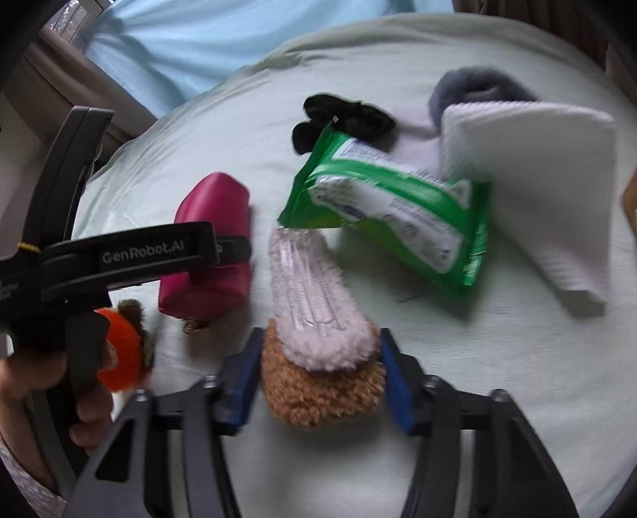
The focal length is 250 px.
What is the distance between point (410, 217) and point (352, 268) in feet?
0.172

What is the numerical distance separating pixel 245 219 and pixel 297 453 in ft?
0.522

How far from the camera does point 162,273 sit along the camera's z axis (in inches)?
4.17

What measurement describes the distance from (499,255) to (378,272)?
7.2cm

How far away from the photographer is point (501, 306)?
10.0 cm

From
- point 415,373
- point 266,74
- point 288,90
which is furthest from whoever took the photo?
point 266,74

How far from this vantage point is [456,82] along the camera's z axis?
0.085 meters

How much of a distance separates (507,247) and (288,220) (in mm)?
125

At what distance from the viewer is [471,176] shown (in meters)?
0.098

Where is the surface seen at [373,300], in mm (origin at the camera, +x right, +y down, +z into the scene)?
(29, 15, 129)

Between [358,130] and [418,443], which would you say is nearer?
[418,443]

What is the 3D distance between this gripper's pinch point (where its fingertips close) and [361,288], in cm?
3.6

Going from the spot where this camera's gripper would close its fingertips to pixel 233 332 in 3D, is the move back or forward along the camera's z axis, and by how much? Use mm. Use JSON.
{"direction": "forward", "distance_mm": 26}

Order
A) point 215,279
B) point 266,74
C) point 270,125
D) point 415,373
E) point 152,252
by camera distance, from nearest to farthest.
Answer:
point 415,373, point 152,252, point 215,279, point 270,125, point 266,74

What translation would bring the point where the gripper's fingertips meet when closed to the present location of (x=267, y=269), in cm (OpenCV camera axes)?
(-3.6, -3.8, 3.3)

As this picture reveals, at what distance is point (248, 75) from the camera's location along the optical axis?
0.385 m

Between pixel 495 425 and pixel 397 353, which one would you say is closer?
pixel 495 425

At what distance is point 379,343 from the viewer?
3.90 inches

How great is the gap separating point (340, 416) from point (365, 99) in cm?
26.6

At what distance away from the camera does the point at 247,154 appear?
9.25 inches

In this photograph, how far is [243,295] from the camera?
14.8 centimetres

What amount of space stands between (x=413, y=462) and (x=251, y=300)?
0.452 ft

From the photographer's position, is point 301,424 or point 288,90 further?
point 288,90

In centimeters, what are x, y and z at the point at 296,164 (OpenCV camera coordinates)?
(-1.9, -9.2, 19.6)

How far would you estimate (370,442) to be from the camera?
0.100 m

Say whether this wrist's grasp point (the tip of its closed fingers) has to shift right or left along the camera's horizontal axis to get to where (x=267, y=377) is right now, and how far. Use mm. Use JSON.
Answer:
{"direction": "left", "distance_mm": 23}

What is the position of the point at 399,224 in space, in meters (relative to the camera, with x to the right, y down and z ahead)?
(0.034, -0.021, 0.099)
